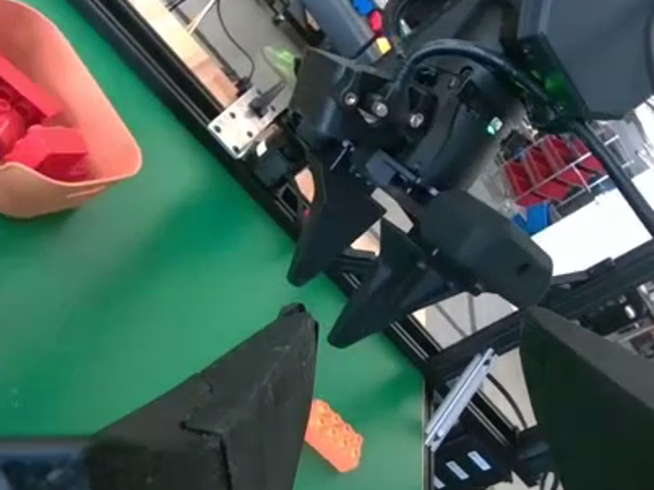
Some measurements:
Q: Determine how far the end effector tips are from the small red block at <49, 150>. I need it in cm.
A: 32.6 cm
